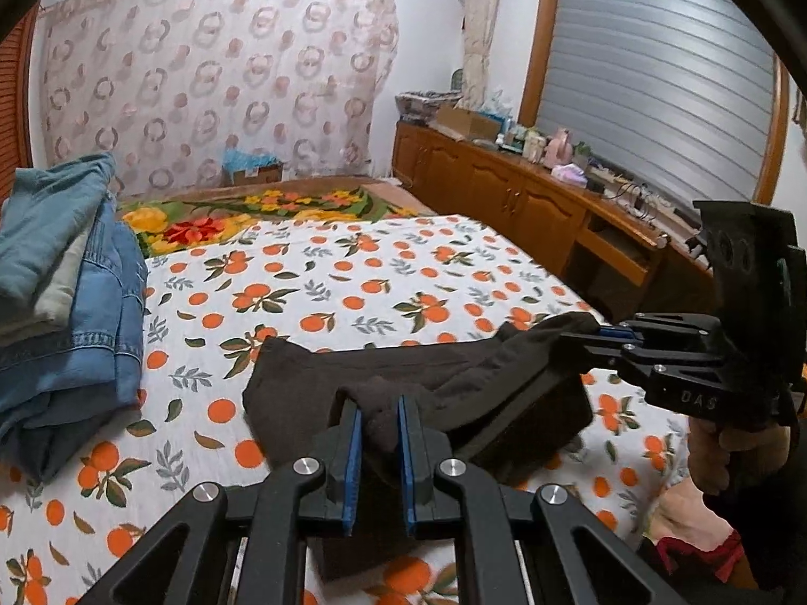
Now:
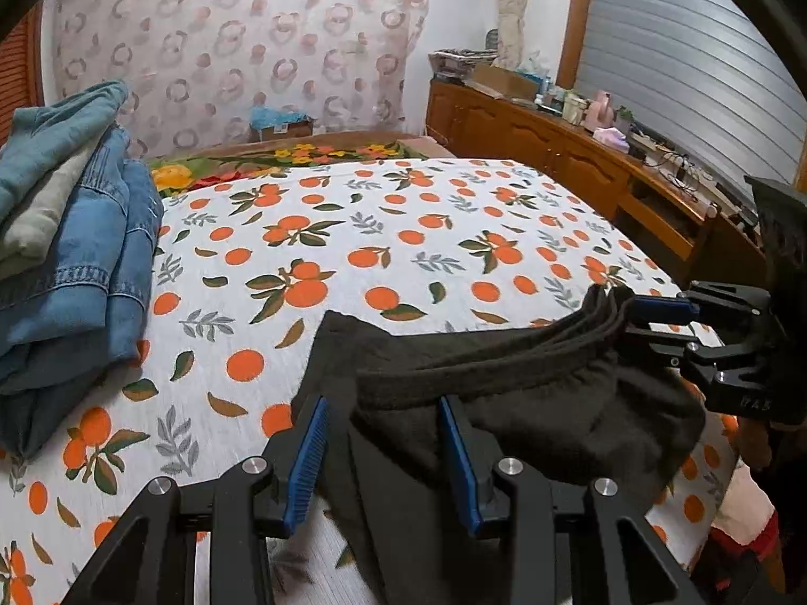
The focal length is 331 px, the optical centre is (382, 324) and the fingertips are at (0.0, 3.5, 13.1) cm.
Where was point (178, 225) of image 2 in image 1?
[161, 288]
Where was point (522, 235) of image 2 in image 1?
[453, 293]
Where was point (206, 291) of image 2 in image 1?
[188, 350]
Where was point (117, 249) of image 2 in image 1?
[117, 315]
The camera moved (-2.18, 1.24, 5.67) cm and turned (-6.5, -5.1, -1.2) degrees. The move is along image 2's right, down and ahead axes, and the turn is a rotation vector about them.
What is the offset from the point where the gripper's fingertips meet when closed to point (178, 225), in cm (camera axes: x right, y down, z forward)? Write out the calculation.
Match in image 1: (161, 288)
Lens distortion: too large to triangulate
Depth ≈ 24.2 cm
Right of the camera ≈ -18.0 cm
Down from the camera ≈ -8.7 cm
Offset = (right, down, depth) - fingertips = (-18.0, -8.7, 24.2) - (0.0, 3.5, 13.1) = (-18.0, -12.2, 11.1) cm
Between the fingers? no
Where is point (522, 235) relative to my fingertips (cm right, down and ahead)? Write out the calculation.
Match in image 1: (453, 293)
Lens distortion: too large to triangulate
Depth ≈ 27.5 cm
Right of the camera ≈ 12.9 cm
Down from the camera ≈ -8.2 cm
Offset = (right, down, depth) - fingertips = (12.9, -8.2, 27.5) - (0.0, 3.5, 13.1) = (12.9, -11.7, 14.4) cm
Between the fingers? no
